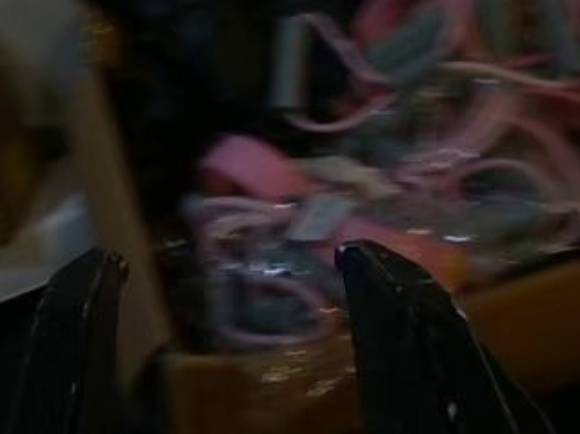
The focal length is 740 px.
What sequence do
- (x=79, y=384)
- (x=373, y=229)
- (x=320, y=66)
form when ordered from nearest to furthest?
(x=79, y=384) < (x=373, y=229) < (x=320, y=66)

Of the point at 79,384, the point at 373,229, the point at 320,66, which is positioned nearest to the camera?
the point at 79,384

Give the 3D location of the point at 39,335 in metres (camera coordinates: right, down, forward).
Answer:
(-0.027, 0.013, 0.080)

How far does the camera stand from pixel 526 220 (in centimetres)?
64.6

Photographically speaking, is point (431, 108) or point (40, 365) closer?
point (40, 365)

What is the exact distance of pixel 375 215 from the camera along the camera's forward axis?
2.019 feet

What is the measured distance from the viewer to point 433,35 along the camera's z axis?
0.68 meters

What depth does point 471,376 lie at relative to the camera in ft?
0.26

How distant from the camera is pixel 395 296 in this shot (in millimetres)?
94

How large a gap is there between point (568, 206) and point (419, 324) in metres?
0.60

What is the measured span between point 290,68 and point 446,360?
2.065 ft

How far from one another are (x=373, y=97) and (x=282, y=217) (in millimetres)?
171

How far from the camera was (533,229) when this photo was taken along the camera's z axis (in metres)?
0.65

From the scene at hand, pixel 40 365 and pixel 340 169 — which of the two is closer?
pixel 40 365

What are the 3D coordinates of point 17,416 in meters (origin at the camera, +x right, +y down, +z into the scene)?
(-0.026, 0.019, 0.069)

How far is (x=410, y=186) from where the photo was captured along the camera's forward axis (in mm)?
664

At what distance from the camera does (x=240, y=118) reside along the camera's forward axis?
68.7 cm

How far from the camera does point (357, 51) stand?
2.280 feet

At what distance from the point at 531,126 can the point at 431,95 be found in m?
0.09

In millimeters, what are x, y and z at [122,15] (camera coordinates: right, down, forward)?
(-162, -197, 705)

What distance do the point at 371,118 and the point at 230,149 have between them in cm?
13.5

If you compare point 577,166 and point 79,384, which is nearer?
point 79,384

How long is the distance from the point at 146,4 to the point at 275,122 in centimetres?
16.5
